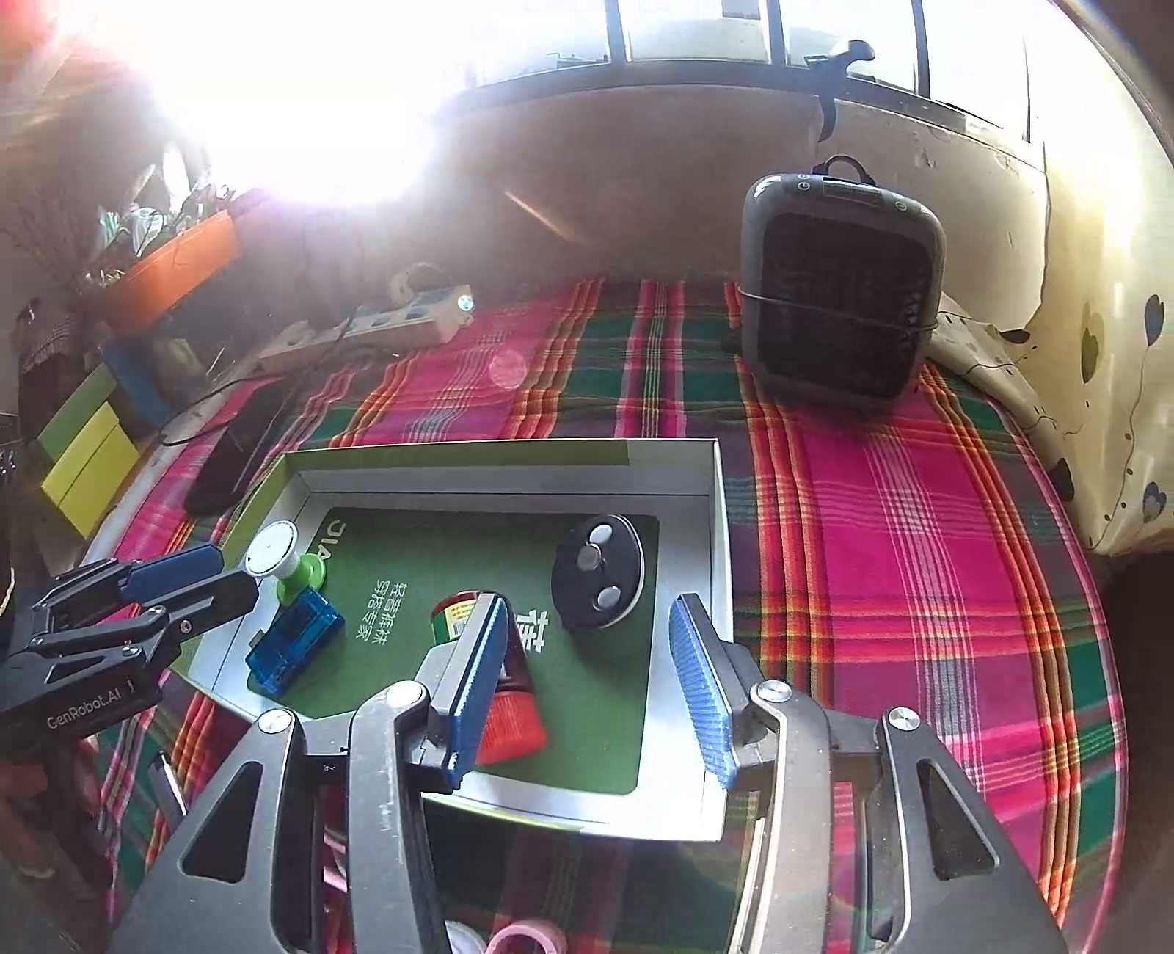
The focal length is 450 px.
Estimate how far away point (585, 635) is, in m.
0.17
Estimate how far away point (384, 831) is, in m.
0.04
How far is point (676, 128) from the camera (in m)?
0.29
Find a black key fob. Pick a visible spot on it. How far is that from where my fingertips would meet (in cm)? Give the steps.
Where the fingertips would meet: pixel (588, 616), depth ≈ 12.9 cm
Black key fob: pixel (600, 580), depth ≈ 16.1 cm
Ahead = object depth − fingertip depth = 16.1 − 12.9 = 3.2 cm
Right of the fingertips ≈ 0.5 cm
Down from the fingertips ≈ -0.5 cm
Distance = √(ahead² + right² + down²) = √(3.2² + 0.5² + (-0.5)²) = 3.3 cm
